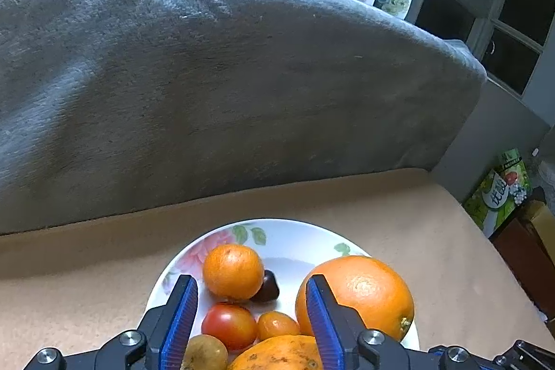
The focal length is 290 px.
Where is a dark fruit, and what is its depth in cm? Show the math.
Location: (266, 287)
Endpoints: (261, 303), (275, 276)
Size in pixels = √((275 - 261)² + (303 - 276)²) = 30 px
Actual size ≈ 2.0 cm
Distance from the camera = focal length × actual size / size in pixels = 290 × 2.0 / 30 = 19.3 cm
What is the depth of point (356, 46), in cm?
18.7
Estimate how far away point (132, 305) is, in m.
0.175
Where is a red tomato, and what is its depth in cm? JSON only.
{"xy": [228, 326], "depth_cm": 15.5}
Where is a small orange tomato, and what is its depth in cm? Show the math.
Location: (278, 326)
Endpoints: (256, 327), (296, 321)
Size in pixels = √((296 - 256)² + (327 - 321)²) = 40 px
Actual size ≈ 2.3 cm
Distance from the camera = focal length × actual size / size in pixels = 290 × 2.3 / 40 = 16.7 cm
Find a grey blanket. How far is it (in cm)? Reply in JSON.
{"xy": [163, 81], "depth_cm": 14.5}
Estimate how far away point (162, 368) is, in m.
0.069
